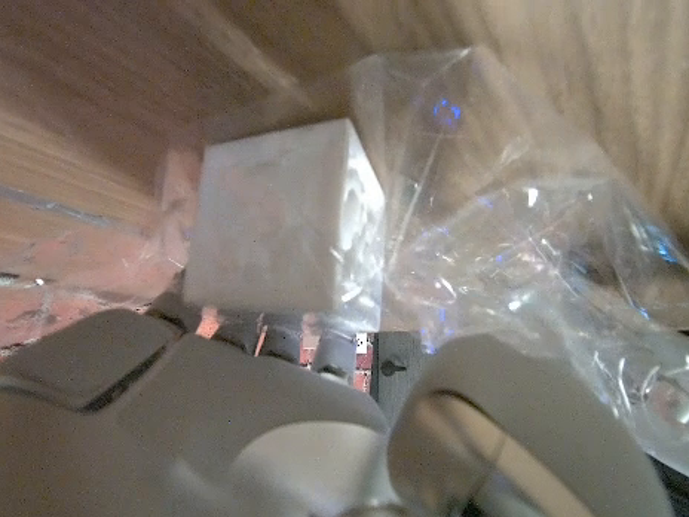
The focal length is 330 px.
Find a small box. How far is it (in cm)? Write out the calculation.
Position in the image: (279, 223)
Opposite edges: (279, 312), (307, 126)
Size in the image = sqrt((307 - 279)^2 + (312 - 126)^2) = 188 px
True size ≈ 4.7 cm
Distance = focal length * true size / size in the image = 330 * 4.7 / 188 = 8.2 cm
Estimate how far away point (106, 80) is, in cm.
9.3
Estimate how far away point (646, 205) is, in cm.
13.9
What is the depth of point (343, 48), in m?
0.079
